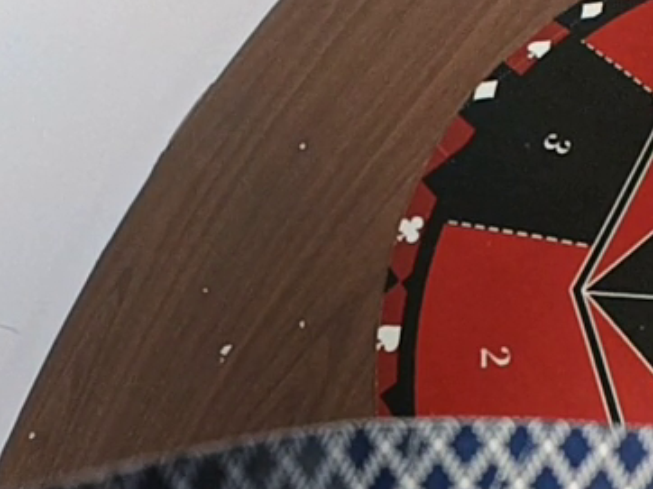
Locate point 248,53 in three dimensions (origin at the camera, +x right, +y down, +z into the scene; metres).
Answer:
(-0.066, -0.155, 0.477)

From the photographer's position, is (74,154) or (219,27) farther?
(219,27)

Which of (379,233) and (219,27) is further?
(219,27)

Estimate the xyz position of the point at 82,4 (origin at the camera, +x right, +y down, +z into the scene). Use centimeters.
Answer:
(-17.9, -17.5, 39.8)

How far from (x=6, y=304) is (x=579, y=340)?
415mm

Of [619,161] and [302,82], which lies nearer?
[619,161]

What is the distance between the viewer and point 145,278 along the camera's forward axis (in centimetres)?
42.5

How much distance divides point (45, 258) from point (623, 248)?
1.342 feet

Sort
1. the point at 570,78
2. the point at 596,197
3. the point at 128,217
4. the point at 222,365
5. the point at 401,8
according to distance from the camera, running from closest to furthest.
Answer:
1. the point at 596,197
2. the point at 570,78
3. the point at 222,365
4. the point at 401,8
5. the point at 128,217

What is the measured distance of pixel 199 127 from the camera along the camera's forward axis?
466 mm

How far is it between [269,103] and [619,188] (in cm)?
25.5

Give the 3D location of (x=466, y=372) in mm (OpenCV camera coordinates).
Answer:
(64, 59, 270)

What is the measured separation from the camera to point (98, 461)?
383 mm

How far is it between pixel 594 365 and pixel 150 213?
33.8 centimetres

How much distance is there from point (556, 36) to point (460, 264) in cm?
15.2

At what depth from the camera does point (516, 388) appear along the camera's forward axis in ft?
0.834

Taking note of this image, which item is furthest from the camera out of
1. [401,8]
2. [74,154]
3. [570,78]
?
[74,154]

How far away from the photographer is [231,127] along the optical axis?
0.443m

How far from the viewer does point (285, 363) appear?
1.080ft

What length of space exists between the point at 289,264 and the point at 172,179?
0.500 feet

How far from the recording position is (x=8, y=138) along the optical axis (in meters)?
0.400

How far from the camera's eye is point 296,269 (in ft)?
1.156

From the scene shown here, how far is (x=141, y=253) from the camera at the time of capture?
440 mm
